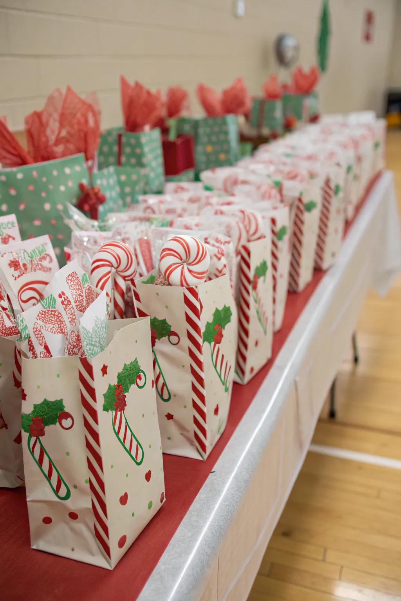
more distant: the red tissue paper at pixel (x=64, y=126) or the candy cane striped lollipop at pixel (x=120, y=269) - the red tissue paper
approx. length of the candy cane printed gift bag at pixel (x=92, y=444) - 0.33 meters
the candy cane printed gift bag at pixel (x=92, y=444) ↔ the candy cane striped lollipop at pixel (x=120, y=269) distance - 0.27 meters
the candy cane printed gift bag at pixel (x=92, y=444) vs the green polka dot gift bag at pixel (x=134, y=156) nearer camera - the candy cane printed gift bag
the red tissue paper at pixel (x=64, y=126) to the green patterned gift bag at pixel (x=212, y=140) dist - 0.72 meters
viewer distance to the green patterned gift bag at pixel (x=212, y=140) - 2.13 meters
